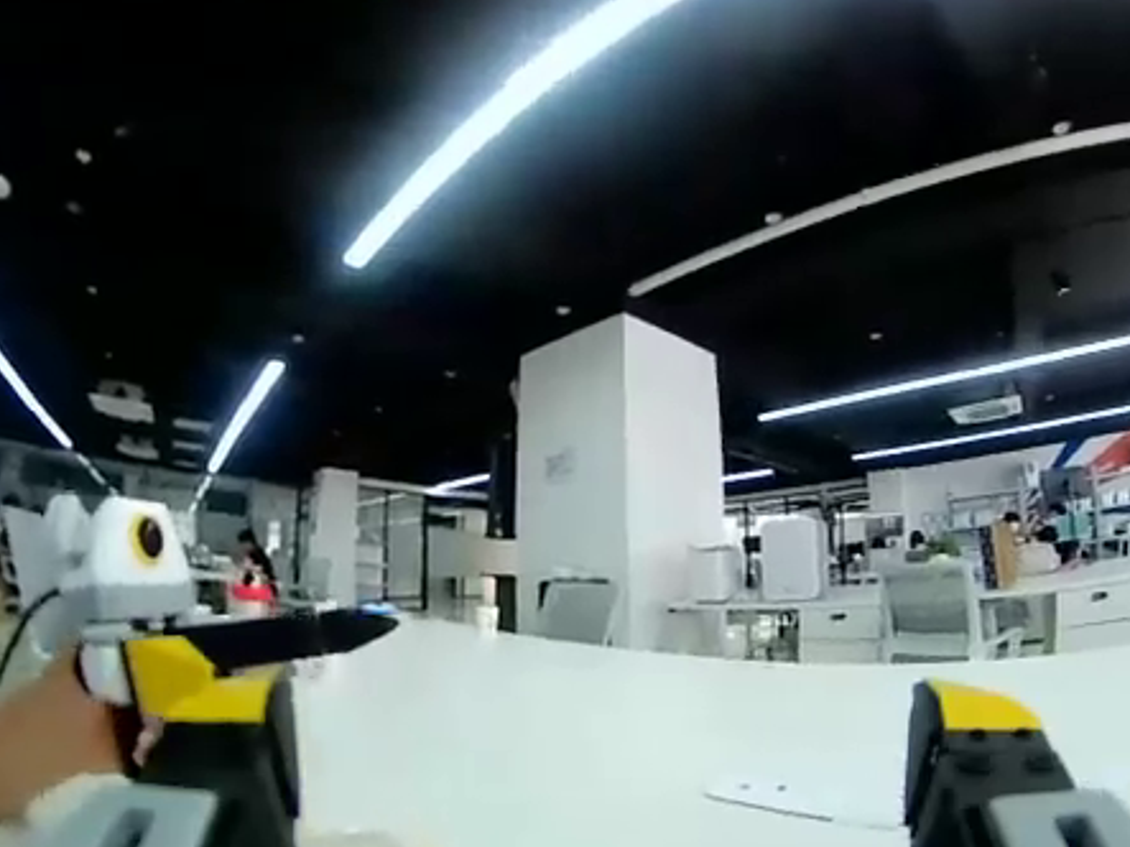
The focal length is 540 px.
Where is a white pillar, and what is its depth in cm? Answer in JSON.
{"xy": [618, 452], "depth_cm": 331.3}
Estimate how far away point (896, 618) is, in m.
1.941
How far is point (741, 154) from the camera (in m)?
2.401
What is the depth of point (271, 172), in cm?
223.5
